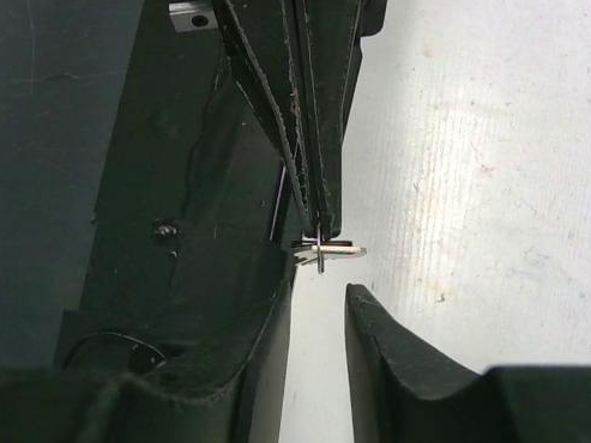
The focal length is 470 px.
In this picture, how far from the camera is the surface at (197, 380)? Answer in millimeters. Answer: 74 mm.
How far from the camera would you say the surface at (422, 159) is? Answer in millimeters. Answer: Roughly 348 mm.
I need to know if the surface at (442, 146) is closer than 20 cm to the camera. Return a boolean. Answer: False
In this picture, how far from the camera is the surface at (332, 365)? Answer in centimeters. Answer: 33.0 cm, roughly.
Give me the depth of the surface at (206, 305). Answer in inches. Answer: Close to 13.6 in.
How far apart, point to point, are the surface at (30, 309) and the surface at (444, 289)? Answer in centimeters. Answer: My estimate is 30.2 cm.
